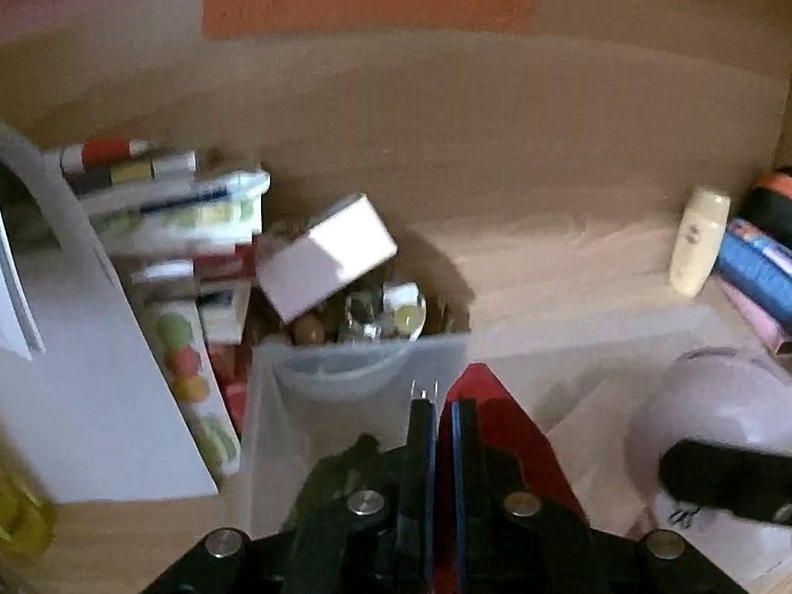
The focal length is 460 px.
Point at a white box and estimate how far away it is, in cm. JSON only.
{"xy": [328, 255], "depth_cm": 22.8}
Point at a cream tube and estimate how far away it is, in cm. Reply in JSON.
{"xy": [697, 240], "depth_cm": 35.9}
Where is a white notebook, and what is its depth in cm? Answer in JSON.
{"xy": [74, 382], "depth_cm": 15.2}
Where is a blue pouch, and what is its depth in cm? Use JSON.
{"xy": [790, 292], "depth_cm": 29.9}
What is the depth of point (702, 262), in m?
0.363
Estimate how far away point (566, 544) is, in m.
0.066
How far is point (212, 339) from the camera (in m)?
0.191
